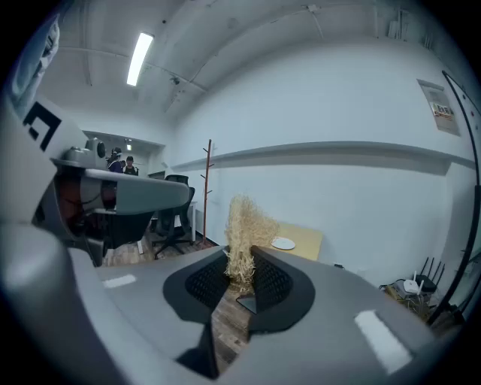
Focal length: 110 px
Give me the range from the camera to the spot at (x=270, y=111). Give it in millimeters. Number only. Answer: 1035
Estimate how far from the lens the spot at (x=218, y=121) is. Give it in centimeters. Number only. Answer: 158.4
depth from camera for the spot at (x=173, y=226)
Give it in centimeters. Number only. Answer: 129.4
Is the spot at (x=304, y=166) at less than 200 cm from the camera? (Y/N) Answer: Y.
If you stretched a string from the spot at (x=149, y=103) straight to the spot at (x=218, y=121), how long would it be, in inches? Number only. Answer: 112.0
